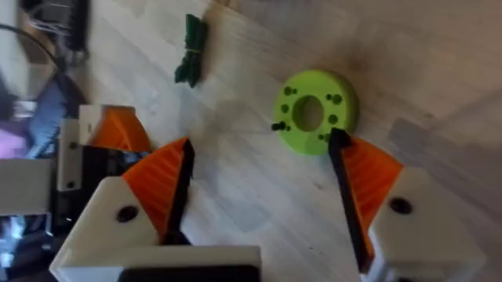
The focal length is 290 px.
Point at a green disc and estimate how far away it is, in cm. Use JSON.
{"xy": [314, 110], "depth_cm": 31.5}
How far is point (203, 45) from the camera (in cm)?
43.3
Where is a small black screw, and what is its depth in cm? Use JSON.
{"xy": [279, 124], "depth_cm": 32.2}
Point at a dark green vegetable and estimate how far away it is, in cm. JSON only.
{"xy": [190, 51], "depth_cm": 42.5}
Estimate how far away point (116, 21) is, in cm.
64.1
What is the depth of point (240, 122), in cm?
39.6
